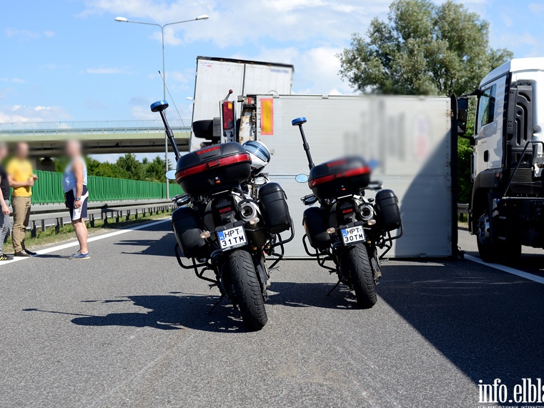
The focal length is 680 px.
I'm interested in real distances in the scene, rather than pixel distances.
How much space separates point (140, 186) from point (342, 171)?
128 ft

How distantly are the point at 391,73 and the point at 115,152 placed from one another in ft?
12.4

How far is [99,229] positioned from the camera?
18.7 metres

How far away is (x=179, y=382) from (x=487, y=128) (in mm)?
8784

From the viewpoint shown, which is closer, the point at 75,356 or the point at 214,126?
the point at 75,356

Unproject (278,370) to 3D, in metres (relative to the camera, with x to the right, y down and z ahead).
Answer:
(0.04, 1.05, 4.28)

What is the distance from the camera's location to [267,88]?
1795cm

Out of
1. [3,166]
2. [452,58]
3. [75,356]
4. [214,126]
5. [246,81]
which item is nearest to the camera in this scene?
[75,356]

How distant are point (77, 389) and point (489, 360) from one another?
2.63 metres

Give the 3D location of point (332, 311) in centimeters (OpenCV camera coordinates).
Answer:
(57, 101, 638)

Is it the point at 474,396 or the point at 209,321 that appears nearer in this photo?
the point at 474,396

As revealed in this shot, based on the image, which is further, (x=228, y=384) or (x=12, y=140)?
(x=12, y=140)

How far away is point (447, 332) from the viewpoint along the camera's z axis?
5.36m

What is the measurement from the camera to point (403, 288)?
7816 millimetres

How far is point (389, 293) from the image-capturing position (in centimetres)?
743

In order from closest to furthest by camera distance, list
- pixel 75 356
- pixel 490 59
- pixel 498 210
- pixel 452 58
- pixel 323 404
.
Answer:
pixel 323 404 → pixel 75 356 → pixel 498 210 → pixel 452 58 → pixel 490 59

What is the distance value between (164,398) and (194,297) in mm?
3486

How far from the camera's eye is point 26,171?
23.0 ft

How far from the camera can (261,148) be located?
6919 millimetres

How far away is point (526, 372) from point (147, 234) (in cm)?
1429

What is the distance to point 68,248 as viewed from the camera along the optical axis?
12671 mm

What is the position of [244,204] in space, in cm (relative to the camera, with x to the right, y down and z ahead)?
(-23, 0, 568)

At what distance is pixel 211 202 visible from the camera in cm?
577
